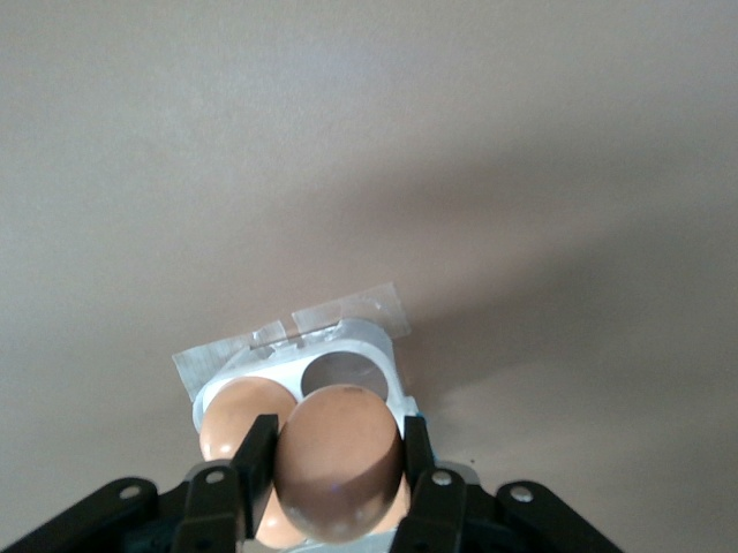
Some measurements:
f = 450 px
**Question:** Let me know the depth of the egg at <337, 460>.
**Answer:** Roughly 14.0 cm from the viewpoint.

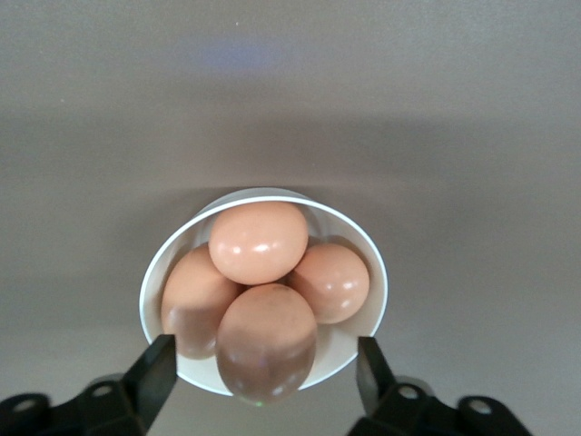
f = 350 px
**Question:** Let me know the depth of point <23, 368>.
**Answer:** Roughly 21.6 cm from the viewpoint.

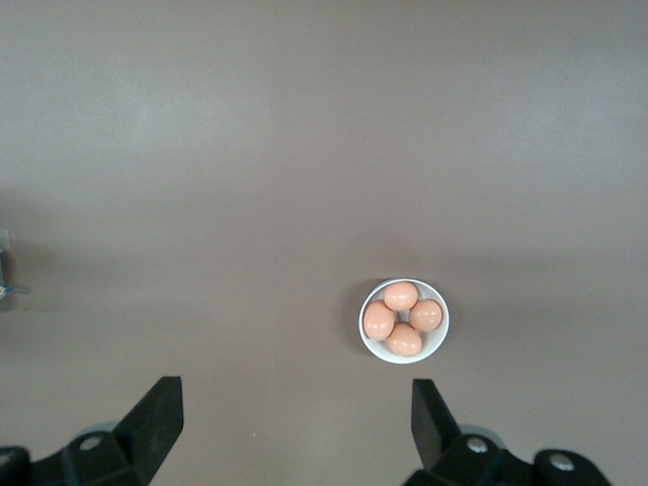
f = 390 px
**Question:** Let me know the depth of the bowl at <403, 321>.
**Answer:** Roughly 54.3 cm from the viewpoint.

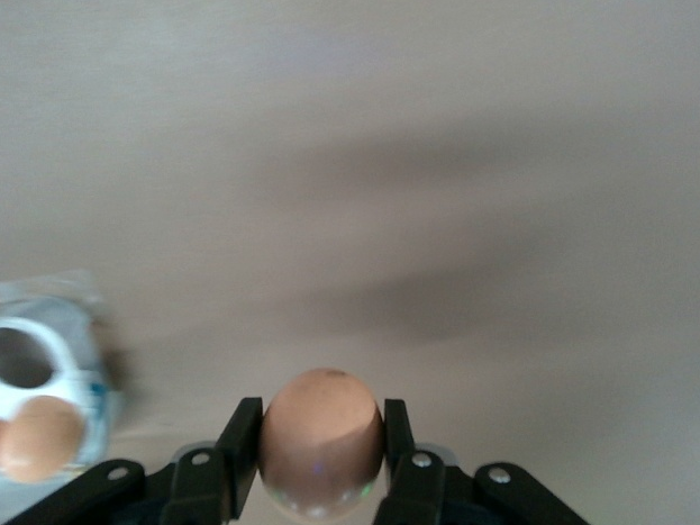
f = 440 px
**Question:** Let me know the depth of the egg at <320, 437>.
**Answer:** Roughly 14.2 cm from the viewpoint.

